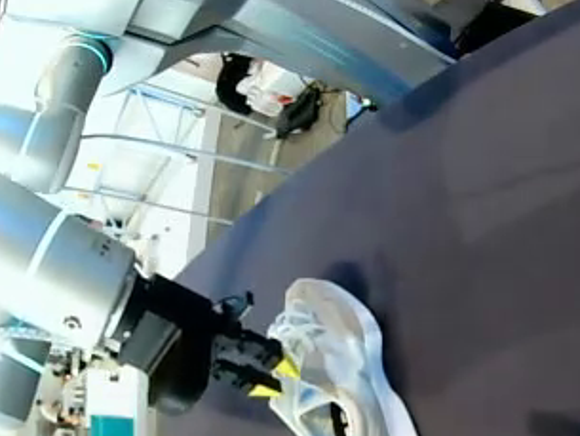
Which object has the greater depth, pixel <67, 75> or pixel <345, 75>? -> Pixel <345, 75>
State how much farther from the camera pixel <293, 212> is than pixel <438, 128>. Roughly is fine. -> 0.23 m
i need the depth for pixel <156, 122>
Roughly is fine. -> 3.53 m
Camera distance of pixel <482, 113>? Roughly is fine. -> 0.42 m
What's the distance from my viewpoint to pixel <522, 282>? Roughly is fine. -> 0.33 m
